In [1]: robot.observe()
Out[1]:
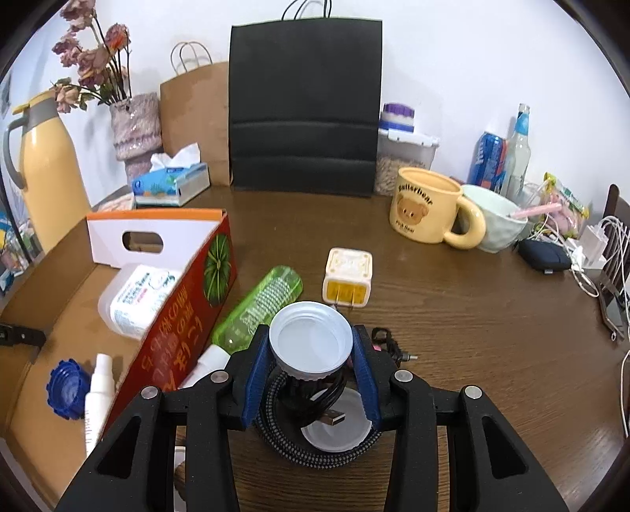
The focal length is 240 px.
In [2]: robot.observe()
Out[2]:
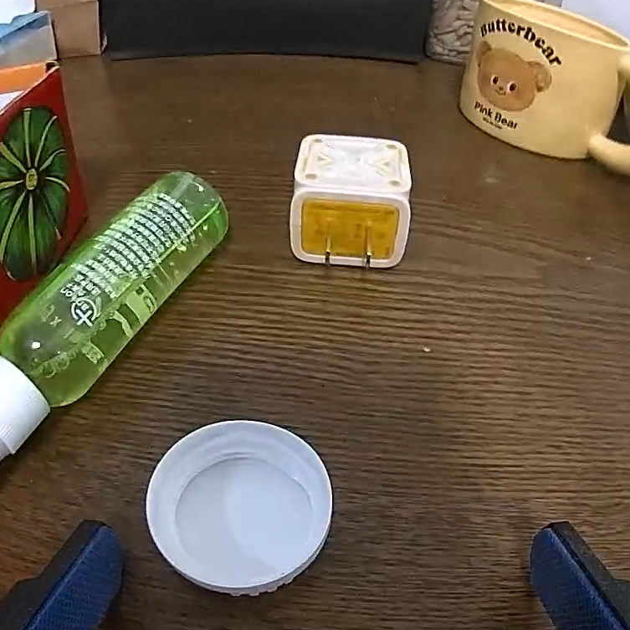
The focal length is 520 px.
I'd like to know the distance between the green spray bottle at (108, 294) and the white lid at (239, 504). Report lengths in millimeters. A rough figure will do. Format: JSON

{"value_mm": 68}

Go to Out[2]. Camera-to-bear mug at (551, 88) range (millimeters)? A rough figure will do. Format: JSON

{"value_mm": 219}

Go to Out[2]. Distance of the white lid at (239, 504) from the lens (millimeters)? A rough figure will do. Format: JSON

{"value_mm": 118}

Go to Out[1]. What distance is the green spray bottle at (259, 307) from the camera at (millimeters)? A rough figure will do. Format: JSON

{"value_mm": 171}

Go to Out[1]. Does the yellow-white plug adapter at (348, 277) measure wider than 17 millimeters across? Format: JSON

{"value": true}

